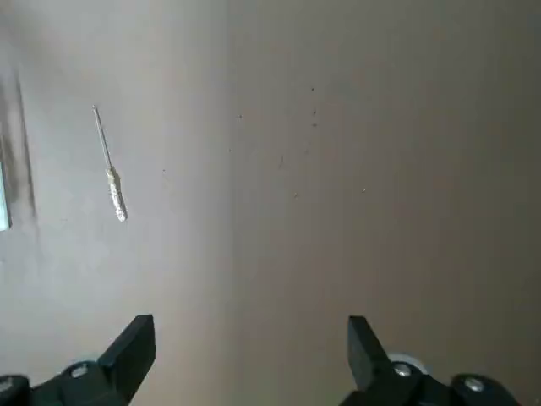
**Question:** Hey, which is nearer the camera, the spot at <106, 394> or the spot at <471, 165>?
**Answer:** the spot at <106, 394>

**Question:** Camera-to-spot at <223, 101> range?
**Answer:** 520 mm

**Question:** please estimate depth for the spot at <318, 161>
**Answer:** 532 mm

**Question:** What distance separates the spot at <297, 233> from the camera?
**Answer:** 555 mm

**Question:** How far does the camera sit from the spot at <172, 115>?
**Answer:** 527 mm

